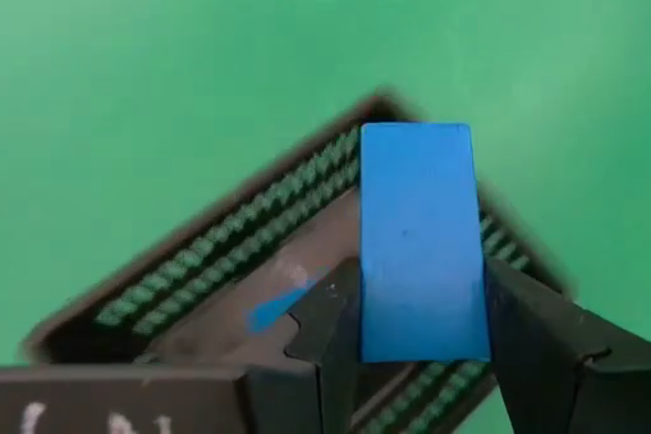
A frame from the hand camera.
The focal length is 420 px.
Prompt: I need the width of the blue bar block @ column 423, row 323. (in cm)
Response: Looks like 3.0 centimeters.

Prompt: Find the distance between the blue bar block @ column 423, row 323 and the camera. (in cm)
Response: Close to 9.7 centimeters.

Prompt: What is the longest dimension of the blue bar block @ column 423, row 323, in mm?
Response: Maybe 61 millimeters.

